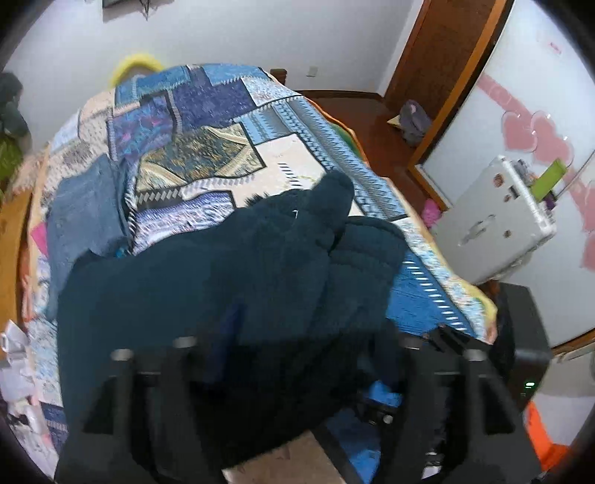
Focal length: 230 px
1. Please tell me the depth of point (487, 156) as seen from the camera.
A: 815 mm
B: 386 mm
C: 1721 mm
A
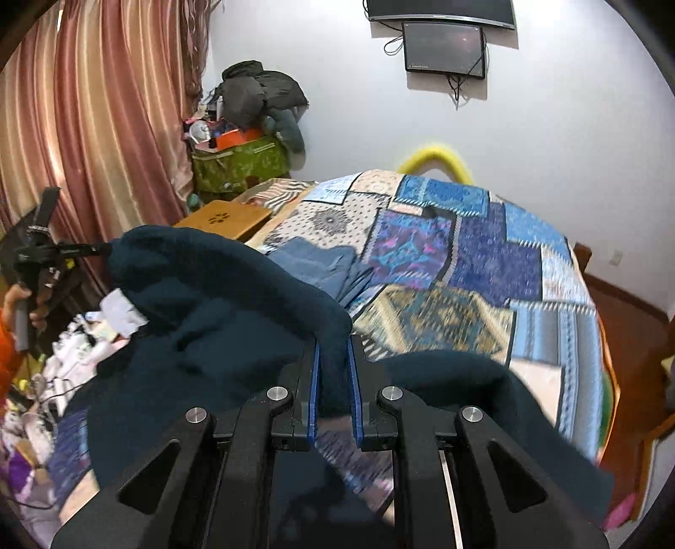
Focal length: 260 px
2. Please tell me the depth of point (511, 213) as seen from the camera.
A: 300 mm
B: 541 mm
B
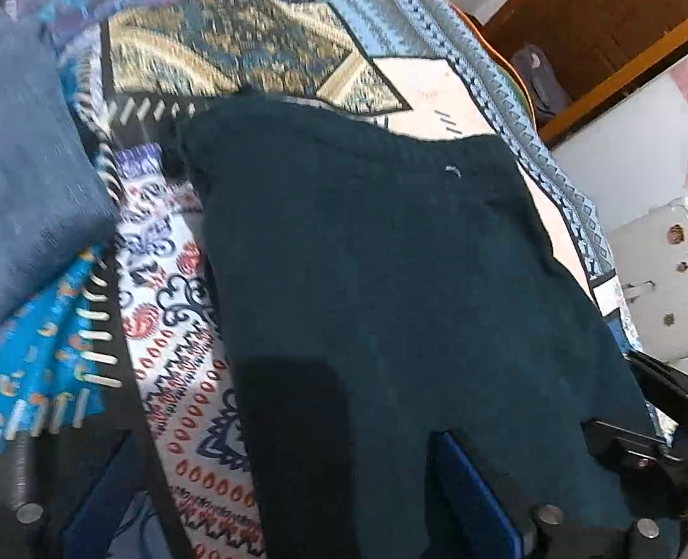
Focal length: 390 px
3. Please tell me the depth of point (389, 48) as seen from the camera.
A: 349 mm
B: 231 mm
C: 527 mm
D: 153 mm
A
